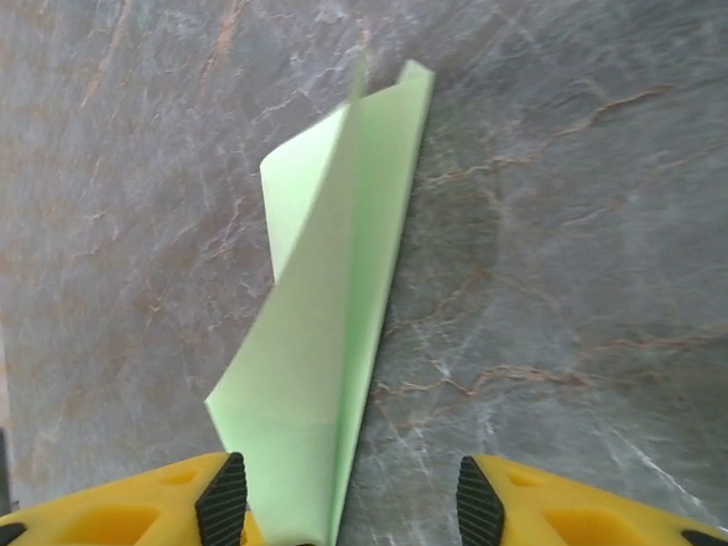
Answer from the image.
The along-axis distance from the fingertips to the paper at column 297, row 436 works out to 5.4 cm.
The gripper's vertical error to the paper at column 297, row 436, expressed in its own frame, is 4.0 cm down.
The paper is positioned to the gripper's left.
